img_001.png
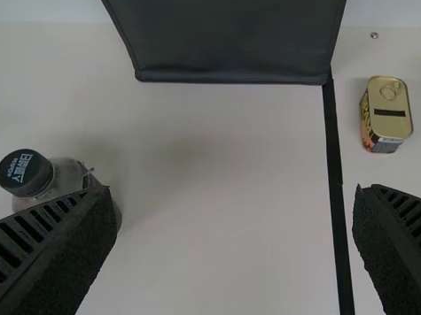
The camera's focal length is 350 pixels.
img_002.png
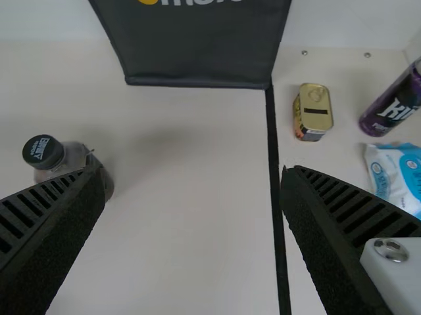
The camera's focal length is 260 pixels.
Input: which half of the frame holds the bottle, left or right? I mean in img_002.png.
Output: Left.
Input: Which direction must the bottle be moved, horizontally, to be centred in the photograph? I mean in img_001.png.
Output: Right.
